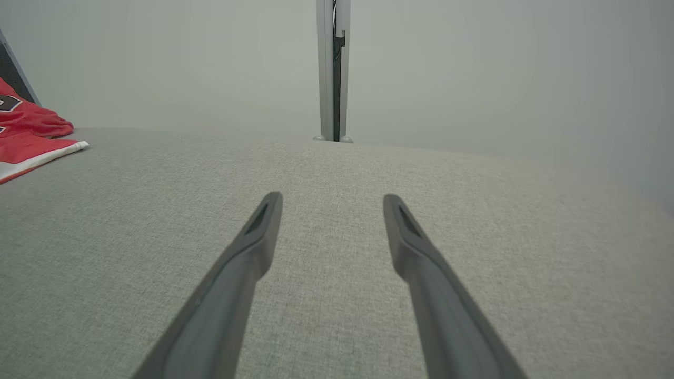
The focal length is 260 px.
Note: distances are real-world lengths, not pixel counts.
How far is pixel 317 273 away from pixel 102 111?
1.01 m

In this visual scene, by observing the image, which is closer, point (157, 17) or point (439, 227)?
point (439, 227)

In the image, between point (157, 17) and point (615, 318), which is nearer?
point (615, 318)

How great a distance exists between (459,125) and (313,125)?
38.0 cm

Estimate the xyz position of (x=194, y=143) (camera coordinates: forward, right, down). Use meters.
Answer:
(0.401, -0.222, -0.068)

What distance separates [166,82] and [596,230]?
935 mm

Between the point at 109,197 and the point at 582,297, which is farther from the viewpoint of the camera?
the point at 109,197

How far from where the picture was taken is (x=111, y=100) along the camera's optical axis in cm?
77.8

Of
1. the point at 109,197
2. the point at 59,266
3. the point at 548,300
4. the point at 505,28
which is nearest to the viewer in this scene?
the point at 548,300

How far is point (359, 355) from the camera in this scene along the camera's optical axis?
0.15 m

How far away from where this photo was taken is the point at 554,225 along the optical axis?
241 mm

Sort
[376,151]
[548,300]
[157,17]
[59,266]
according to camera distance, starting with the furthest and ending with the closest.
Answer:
[157,17] → [376,151] → [59,266] → [548,300]

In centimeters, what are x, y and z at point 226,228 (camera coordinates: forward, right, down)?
(23.1, -9.9, 3.8)

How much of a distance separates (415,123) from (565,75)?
0.33m

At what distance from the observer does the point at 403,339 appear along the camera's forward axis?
0.15m

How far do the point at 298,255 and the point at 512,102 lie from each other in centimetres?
63.7

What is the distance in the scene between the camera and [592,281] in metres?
0.19

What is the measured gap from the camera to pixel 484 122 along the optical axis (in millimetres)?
627

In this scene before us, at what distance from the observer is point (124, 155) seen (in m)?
0.36

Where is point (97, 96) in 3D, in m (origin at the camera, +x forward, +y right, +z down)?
(0.777, -0.750, -0.285)

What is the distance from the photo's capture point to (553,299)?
176mm

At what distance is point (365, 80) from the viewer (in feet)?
2.06

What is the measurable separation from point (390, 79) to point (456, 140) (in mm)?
234
